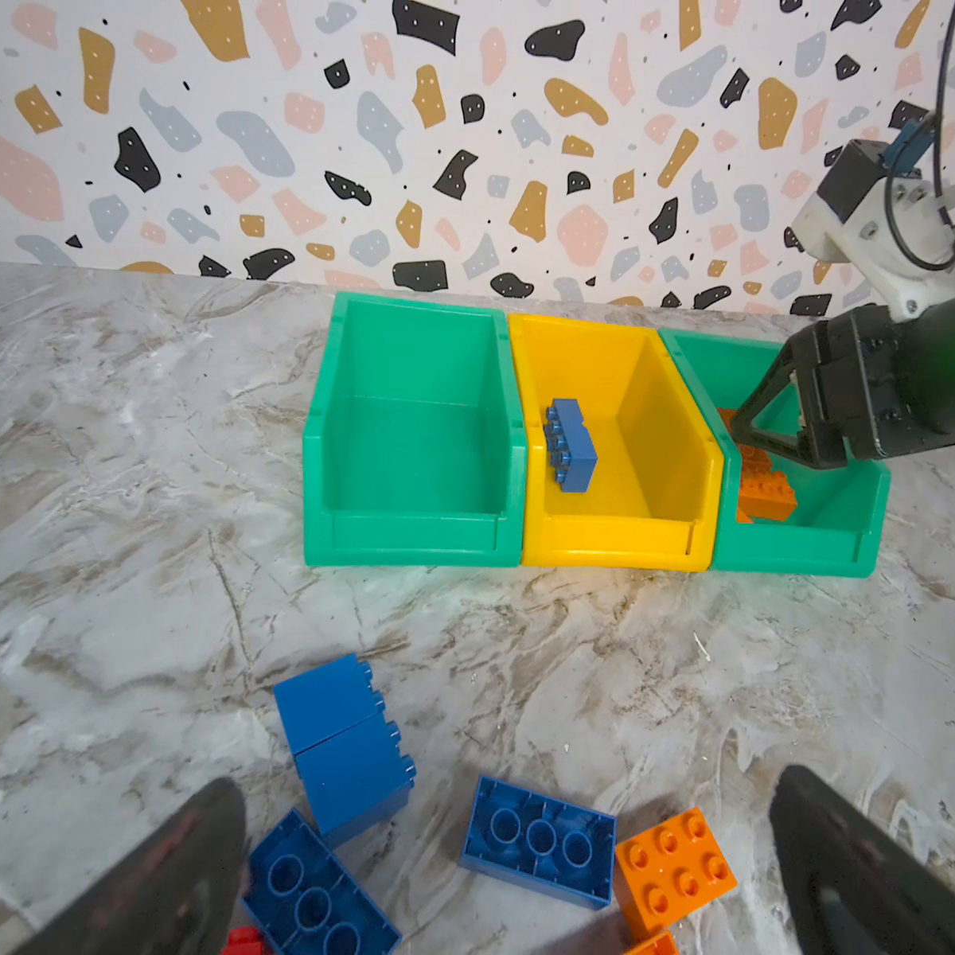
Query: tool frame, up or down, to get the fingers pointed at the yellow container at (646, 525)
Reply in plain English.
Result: In gripper coordinates, pointing straight at the yellow container at (646, 525) requires the gripper to move down.
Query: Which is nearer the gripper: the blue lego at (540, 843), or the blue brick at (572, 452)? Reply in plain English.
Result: Relative to the fingertips, the closer of the blue lego at (540, 843) and the blue brick at (572, 452) is the blue lego.
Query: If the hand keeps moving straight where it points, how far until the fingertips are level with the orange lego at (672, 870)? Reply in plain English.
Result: The approach-axis offset between the TCP and the orange lego at (672, 870) is 7.4 centimeters.
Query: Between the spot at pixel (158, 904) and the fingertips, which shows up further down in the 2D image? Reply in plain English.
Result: The spot at pixel (158, 904) is further down in the 2D image.
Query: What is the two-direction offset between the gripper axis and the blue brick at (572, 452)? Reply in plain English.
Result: To center the blue brick at (572, 452) on the tool axis, the gripper moves 4.5 centimeters right and 5.4 centimeters down.
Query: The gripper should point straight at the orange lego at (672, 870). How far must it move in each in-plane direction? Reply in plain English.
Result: To center the orange lego at (672, 870) on the tool axis, the gripper moves 7.1 centimeters right and 14.9 centimeters down.
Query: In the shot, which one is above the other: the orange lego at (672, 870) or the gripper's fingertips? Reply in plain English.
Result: In the shot, the gripper's fingertips are above the orange lego at (672, 870).
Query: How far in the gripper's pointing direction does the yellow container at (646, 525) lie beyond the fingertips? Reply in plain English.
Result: Ignoring sideways offset, the yellow container at (646, 525) is ahead of the fingertips along the approach axis by 21.6 centimeters.
